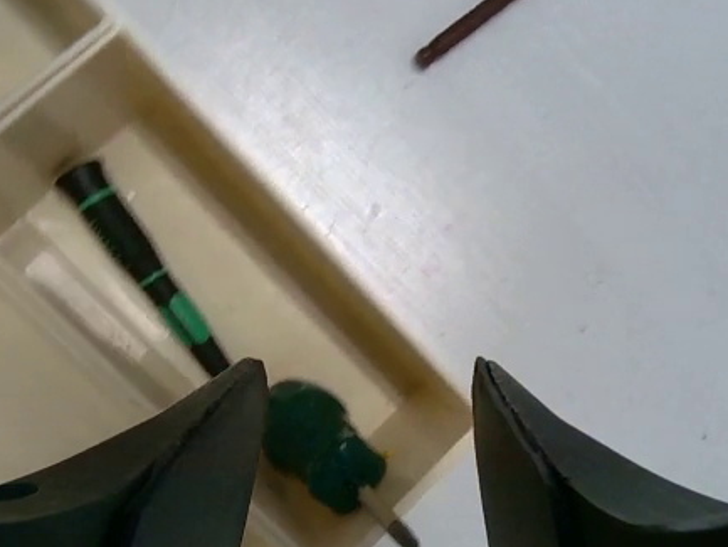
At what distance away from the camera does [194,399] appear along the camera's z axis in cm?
11.6

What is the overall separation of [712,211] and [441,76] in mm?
144

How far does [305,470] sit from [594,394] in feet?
0.469

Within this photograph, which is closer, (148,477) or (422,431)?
(148,477)

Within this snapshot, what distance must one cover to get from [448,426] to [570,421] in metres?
0.101

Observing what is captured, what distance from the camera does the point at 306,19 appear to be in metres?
0.280

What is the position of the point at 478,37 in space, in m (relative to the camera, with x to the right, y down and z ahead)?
(0.050, -0.103, 0.291)

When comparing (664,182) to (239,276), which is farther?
(664,182)

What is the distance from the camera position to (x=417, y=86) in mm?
286

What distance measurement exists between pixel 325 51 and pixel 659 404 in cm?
21.9

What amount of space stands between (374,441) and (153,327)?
9.9cm

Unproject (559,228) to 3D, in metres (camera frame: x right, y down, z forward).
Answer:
(0.088, -0.020, 0.294)

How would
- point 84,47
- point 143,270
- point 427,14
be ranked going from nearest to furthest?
point 84,47, point 143,270, point 427,14

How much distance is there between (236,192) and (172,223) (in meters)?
0.029

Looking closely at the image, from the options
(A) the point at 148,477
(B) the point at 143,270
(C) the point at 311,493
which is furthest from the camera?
(B) the point at 143,270

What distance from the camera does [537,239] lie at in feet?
0.959

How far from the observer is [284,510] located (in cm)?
22.8

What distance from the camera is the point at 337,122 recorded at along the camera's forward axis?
0.280 meters

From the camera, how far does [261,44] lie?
277 mm

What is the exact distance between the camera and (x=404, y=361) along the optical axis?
252mm

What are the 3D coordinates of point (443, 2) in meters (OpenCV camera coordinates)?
(0.034, -0.118, 0.289)

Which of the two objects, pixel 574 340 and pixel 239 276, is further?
pixel 574 340

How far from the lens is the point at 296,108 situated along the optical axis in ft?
0.913
